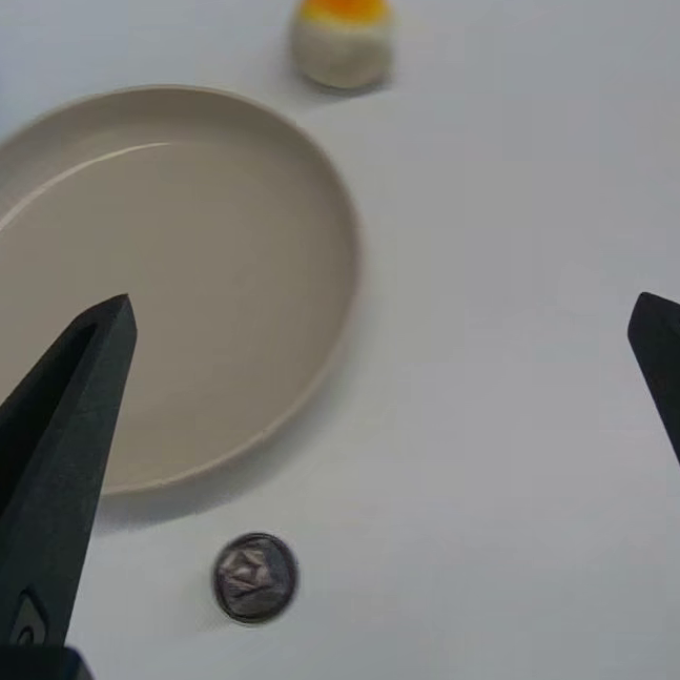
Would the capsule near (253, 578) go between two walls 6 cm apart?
Yes.
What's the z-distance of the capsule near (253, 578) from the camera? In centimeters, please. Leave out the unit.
27.3
